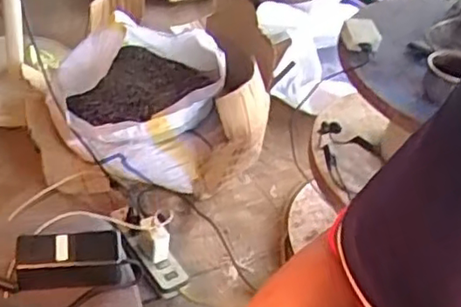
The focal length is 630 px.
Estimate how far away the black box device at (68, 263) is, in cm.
80.8
